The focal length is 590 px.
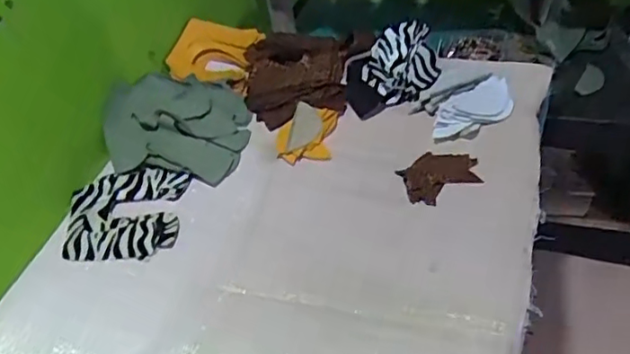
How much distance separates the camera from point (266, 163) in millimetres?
851

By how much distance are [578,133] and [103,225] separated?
0.821 metres

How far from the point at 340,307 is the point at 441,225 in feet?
0.566

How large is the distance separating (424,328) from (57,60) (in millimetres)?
589

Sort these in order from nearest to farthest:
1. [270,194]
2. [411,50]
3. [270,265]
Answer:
[270,265] < [270,194] < [411,50]

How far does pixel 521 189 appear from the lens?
0.776 m

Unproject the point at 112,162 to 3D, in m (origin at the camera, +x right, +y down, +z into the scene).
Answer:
(-0.284, -0.021, 0.847)

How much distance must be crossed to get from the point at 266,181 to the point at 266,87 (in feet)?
0.599

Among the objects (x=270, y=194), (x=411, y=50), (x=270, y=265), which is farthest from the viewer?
(x=411, y=50)

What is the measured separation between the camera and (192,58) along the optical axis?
98.0 cm

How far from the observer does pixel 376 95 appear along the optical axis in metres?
0.902

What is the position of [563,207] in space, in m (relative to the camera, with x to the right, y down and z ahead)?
(0.575, 0.071, 1.351)

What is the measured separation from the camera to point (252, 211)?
2.549 ft

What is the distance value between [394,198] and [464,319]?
0.201m

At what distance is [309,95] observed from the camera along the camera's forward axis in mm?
906

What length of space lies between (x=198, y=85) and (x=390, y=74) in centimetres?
29.4

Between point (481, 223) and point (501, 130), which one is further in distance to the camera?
point (501, 130)

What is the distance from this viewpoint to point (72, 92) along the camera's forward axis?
835 millimetres

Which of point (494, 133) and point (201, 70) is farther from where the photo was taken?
point (201, 70)

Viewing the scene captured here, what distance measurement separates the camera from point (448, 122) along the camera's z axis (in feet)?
2.815

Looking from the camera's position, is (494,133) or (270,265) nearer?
(270,265)

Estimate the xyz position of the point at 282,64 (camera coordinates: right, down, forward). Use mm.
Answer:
(-51, -178, 947)

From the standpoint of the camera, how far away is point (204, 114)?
892 mm
